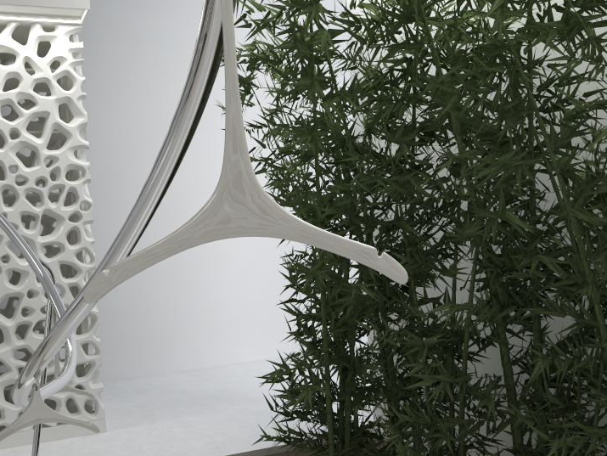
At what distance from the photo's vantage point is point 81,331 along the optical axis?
583cm

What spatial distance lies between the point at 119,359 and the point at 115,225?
143 cm

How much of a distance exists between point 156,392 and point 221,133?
3030 mm

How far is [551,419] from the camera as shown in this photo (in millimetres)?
2708

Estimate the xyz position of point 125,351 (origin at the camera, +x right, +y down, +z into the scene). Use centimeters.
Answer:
(-190, 131, 806)

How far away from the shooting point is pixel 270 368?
26.3 ft

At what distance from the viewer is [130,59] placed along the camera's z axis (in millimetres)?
8189

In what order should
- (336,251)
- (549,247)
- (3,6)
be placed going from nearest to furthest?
(336,251) → (549,247) → (3,6)

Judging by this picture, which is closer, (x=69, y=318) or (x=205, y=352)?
(x=69, y=318)

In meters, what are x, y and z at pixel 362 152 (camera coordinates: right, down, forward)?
(0.29, -0.37, 3.63)

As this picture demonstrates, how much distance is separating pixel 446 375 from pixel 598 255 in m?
0.83

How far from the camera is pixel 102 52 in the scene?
26.5 feet

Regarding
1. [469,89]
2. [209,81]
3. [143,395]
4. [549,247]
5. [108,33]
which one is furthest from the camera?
[108,33]

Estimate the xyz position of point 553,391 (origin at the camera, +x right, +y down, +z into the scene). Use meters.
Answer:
(1.21, 0.79, 3.65)

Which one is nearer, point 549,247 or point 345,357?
point 549,247

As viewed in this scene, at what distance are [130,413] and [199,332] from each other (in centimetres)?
215

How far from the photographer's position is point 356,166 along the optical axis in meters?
3.65

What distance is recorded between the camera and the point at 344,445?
145 inches

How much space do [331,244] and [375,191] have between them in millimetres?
2709

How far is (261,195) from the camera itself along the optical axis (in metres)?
0.96

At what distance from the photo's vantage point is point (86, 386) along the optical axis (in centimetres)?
569

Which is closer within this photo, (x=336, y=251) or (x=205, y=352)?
(x=336, y=251)

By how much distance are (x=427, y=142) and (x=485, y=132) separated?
612mm
